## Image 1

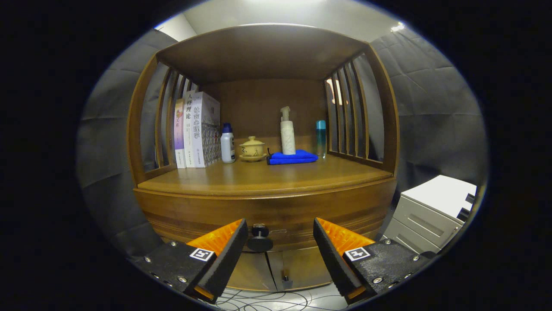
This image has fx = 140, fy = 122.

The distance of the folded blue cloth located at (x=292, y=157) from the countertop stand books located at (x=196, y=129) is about 11 inches.
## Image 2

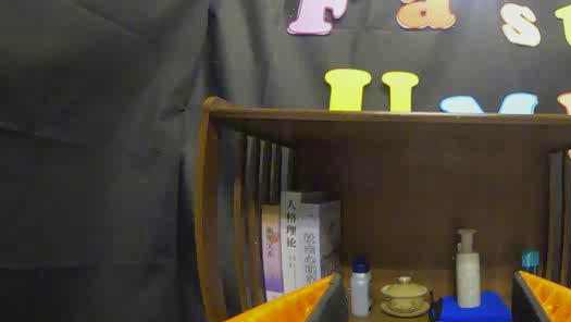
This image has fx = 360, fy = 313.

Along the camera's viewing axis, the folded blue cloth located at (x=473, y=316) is 19 inches out.
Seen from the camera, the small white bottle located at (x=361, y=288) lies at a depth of 23 inches.
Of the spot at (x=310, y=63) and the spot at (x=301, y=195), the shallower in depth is the spot at (x=301, y=195).
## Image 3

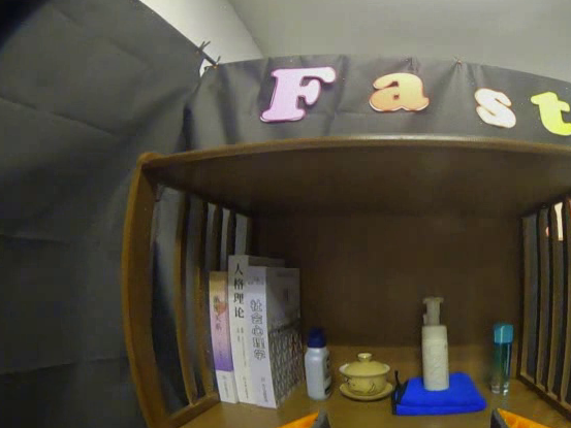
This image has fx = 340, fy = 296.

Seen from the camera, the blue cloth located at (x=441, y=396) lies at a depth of 15 inches.
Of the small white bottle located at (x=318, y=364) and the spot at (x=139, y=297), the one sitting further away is the small white bottle located at (x=318, y=364).
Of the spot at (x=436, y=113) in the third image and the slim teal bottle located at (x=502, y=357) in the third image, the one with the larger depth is the spot at (x=436, y=113) in the third image.
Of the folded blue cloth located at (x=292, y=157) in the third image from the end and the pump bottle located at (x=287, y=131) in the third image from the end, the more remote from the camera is the pump bottle.
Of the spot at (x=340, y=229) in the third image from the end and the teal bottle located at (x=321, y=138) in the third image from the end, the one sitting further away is the teal bottle located at (x=321, y=138) in the third image from the end.
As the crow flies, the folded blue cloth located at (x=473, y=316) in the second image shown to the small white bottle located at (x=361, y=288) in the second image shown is 8 inches.
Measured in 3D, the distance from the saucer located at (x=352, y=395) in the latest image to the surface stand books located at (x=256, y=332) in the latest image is 7 inches.
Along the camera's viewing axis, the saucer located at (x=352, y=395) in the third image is 18 inches out.
